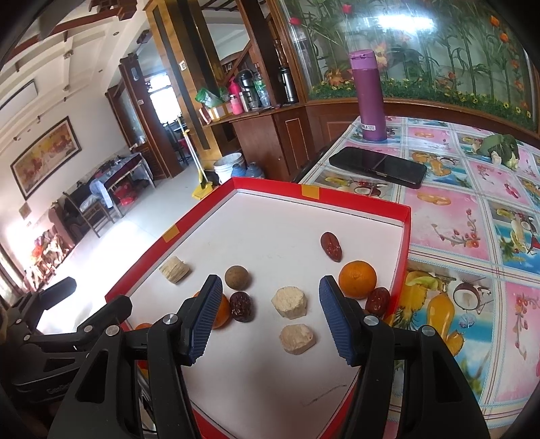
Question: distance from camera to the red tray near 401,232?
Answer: Looks like 19.3 centimetres.

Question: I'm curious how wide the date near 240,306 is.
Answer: Close to 1.9 centimetres.

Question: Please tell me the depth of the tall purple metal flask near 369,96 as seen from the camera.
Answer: Around 35.2 centimetres.

